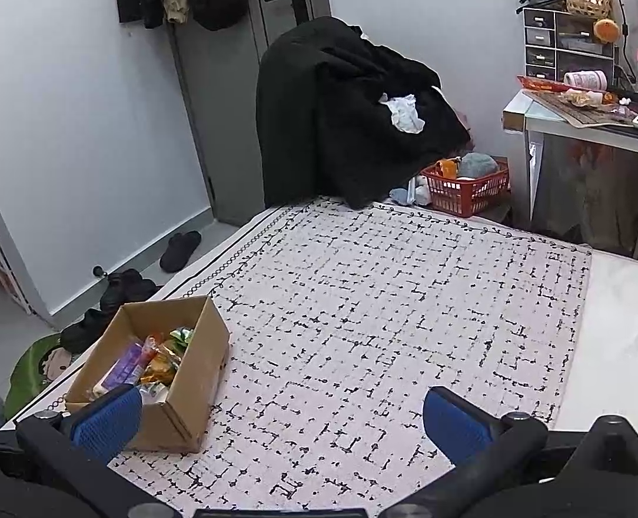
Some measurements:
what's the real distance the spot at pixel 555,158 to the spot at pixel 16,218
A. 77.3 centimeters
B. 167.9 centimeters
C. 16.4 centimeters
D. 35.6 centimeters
B
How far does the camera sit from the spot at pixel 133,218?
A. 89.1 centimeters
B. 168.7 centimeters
B
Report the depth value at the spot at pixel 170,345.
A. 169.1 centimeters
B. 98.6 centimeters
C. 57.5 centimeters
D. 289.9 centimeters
C
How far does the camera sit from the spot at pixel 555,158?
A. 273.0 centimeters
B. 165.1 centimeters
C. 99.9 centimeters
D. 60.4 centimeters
C
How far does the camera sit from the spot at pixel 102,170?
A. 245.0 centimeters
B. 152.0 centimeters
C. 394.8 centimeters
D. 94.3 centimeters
B
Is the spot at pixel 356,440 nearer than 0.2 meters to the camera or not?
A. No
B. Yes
A
